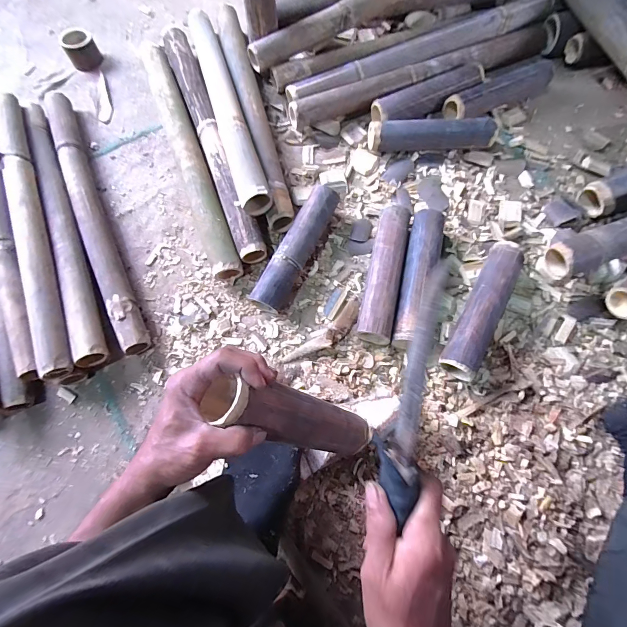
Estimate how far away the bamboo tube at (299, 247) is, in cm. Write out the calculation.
Edge pixels: (333, 188), (263, 309)
True size: about 26.4 cm
Size in the image = sqrt((333 - 263)^2 + (309 - 188)^2) = 140 px
Focal length: about 340 px
Distance from the camera = focal length * true size / size in the image = 340 * 26.4 / 140 = 64.1 cm
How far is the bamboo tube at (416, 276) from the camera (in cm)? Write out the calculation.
Edge pixels: (431, 209), (406, 348)
True size: about 25.8 cm
Size in the image = sqrt((431 - 406)^2 + (348 - 209)^2) = 141 px
Distance from the camera = focal length * true size / size in the image = 340 * 25.8 / 141 = 62.2 cm
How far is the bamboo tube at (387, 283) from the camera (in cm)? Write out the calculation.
Edge pixels: (397, 204), (371, 343)
True size: about 26.4 cm
Size in the image = sqrt((397 - 371)^2 + (343 - 204)^2) = 141 px
Distance from the camera = focal length * true size / size in the image = 340 * 26.4 / 141 = 63.7 cm
